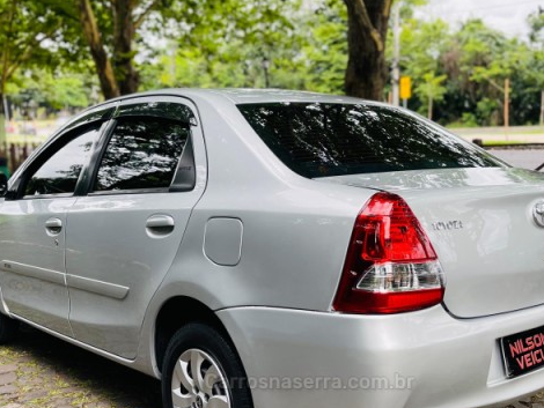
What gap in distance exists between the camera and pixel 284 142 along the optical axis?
302 centimetres

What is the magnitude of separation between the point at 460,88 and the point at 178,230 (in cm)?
5144

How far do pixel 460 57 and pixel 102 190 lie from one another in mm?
50437

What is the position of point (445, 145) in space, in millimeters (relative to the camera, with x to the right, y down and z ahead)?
(846, -288, 3483)

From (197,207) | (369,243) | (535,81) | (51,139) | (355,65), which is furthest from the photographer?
(535,81)

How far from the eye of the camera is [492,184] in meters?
2.81

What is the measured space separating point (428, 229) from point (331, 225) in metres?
0.34

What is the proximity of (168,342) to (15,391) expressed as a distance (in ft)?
4.88

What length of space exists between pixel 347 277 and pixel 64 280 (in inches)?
79.8

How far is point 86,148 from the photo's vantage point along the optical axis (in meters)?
3.98

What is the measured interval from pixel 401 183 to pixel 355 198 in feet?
0.88

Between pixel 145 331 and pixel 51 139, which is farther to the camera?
pixel 51 139

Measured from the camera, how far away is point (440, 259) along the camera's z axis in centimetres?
250

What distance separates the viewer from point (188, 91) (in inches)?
136

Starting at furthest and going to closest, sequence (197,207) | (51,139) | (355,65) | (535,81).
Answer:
(535,81) → (355,65) → (51,139) → (197,207)

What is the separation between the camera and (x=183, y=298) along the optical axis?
120 inches

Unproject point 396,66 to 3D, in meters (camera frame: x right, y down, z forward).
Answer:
(5.20, -5.73, 29.94)

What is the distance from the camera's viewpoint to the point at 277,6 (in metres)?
19.4

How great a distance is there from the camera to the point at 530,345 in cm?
275

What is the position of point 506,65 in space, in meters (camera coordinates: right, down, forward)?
(15.69, -9.29, 47.71)

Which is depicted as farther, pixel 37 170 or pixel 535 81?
pixel 535 81

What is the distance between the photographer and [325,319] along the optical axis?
2470 millimetres
